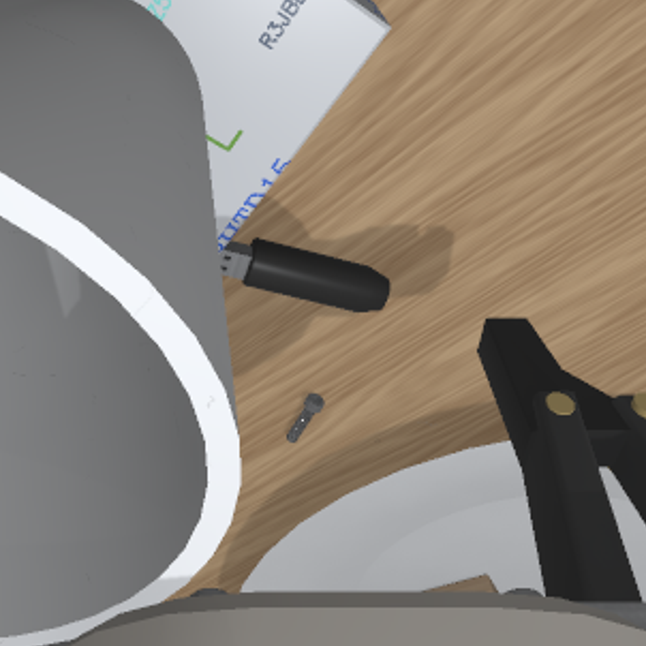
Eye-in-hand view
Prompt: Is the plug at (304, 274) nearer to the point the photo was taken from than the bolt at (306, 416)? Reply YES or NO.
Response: YES

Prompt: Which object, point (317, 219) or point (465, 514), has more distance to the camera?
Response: That would be point (465, 514).

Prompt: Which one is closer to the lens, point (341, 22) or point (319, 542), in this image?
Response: Point (341, 22) is the nearer one.

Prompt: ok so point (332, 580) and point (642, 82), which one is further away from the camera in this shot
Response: Point (332, 580) is further away.

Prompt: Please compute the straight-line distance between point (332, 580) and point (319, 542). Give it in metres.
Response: About 0.039 m apart.

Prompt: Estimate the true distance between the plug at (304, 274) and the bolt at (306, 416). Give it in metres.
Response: That's roughly 0.063 m.

